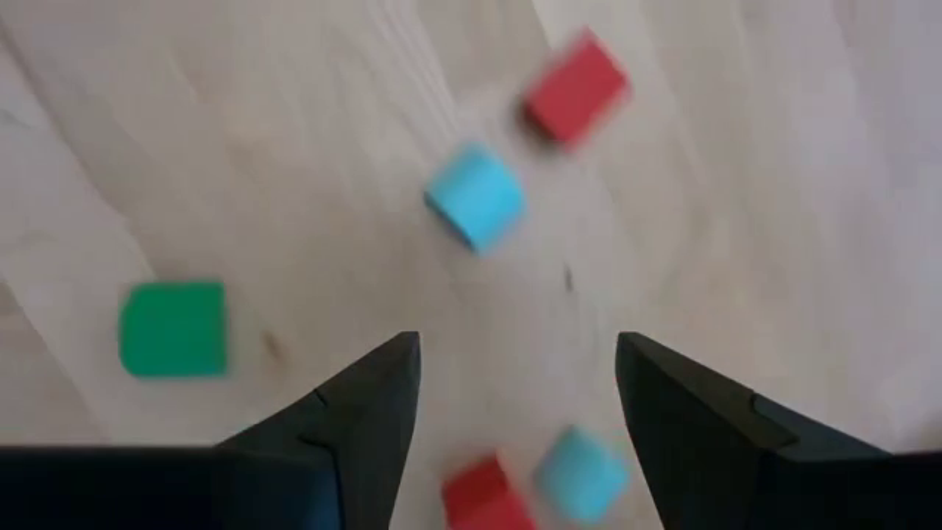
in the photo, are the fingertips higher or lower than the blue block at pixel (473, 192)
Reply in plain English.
The fingertips are lower in the photo.
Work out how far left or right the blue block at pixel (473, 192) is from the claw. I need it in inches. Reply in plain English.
The off-center distance of the blue block at pixel (473, 192) from the gripper centerline is 0.4 in left.
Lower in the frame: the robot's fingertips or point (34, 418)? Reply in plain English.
In the frame, point (34, 418) appears lower than the robot's fingertips.
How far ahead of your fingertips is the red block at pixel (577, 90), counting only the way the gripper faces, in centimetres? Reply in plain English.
Measured along the approach axis, the fingertips are short of the red block at pixel (577, 90) by 10.6 cm.
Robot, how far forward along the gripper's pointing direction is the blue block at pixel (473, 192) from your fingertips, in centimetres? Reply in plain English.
Counting only the direction the gripper points, the blue block at pixel (473, 192) is ahead of the jaw tips by 9.2 cm.
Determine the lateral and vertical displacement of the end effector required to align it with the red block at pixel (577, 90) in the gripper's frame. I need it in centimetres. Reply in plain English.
The in-plane displacement from the gripper axis to the red block at pixel (577, 90) amounts to 3.1 cm right and 5.5 cm up.
